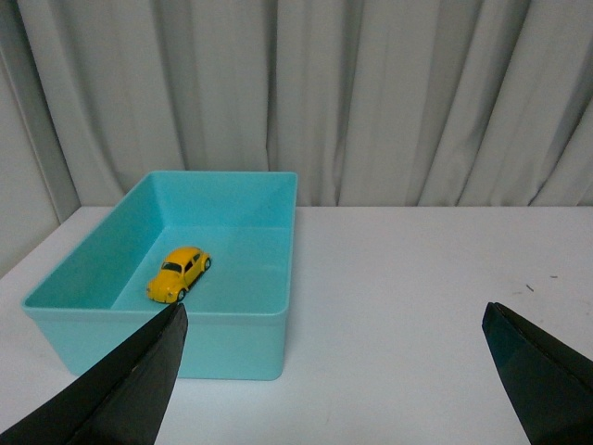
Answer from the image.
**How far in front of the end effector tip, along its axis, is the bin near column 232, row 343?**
6.3 in

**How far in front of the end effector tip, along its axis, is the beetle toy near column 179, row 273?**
11.4 in

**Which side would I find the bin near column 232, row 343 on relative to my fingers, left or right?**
Left

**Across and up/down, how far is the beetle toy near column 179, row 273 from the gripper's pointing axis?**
Left by 6.0 in; down by 8.1 in

